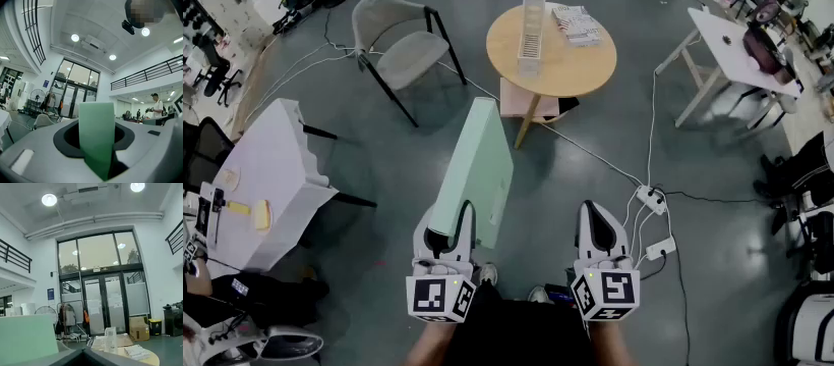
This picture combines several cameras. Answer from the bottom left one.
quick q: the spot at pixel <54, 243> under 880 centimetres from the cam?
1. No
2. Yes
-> 2
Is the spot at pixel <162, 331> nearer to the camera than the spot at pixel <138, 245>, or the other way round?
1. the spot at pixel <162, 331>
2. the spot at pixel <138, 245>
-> 1
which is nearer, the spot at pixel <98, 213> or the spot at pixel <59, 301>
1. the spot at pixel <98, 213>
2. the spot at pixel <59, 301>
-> 2
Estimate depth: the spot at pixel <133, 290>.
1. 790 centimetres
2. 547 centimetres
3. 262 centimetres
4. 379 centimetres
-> 4
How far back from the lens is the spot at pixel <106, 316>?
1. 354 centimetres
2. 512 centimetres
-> 1
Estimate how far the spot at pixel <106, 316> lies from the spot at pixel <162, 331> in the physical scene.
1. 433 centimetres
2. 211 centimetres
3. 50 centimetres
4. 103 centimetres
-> 2
